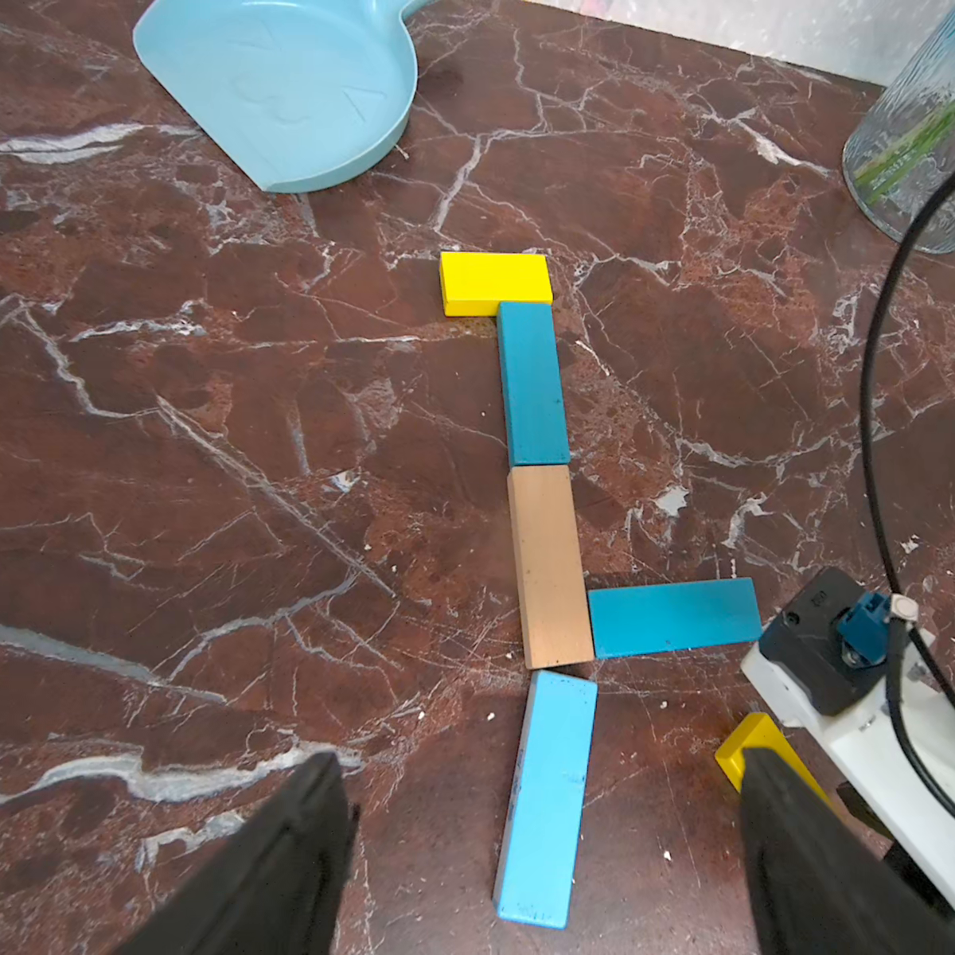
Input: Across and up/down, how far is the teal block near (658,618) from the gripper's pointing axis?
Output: 5.7 cm right, 8.8 cm down.
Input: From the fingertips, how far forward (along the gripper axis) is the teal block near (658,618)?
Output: 14.0 cm.
